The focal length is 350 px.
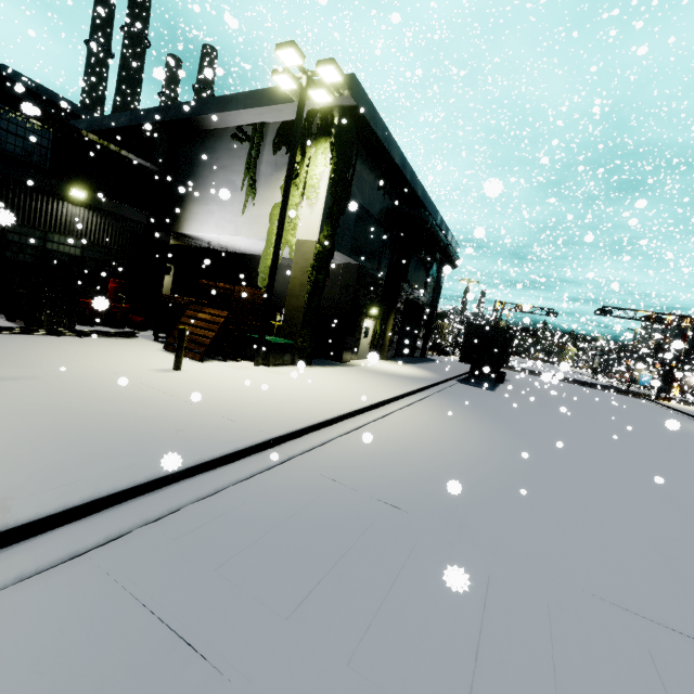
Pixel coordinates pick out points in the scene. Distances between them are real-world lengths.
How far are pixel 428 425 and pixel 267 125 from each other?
46.7 feet

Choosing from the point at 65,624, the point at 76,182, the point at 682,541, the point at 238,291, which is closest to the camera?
the point at 65,624

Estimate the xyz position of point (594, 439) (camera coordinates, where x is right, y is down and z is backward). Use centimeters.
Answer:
(857, 321, -1201)

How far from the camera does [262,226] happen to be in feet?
49.6

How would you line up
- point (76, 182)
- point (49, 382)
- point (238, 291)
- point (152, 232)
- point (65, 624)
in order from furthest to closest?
point (152, 232)
point (76, 182)
point (238, 291)
point (49, 382)
point (65, 624)

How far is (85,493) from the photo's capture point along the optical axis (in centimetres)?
343

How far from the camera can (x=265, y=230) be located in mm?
15070

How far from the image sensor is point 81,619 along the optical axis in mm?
2500

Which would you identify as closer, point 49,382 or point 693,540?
point 693,540

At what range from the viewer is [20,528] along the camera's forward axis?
2.96 metres

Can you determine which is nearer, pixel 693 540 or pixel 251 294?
pixel 693 540

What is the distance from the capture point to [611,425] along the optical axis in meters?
15.7

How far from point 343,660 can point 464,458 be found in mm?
5612

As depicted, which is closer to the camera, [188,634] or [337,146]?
[188,634]

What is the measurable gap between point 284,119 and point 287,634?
1692cm

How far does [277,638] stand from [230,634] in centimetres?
35

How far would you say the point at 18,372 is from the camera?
6.76 meters

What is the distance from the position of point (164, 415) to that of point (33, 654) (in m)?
3.97

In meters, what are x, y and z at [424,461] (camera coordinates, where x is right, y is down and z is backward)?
(1.54, 2.28, -6.90)

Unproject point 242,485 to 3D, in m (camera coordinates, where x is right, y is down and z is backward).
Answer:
(-1.42, 1.88, -4.71)

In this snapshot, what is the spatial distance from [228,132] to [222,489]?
17.1 m

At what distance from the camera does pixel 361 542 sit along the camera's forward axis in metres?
3.96

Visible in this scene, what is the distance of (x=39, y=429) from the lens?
4.62 m
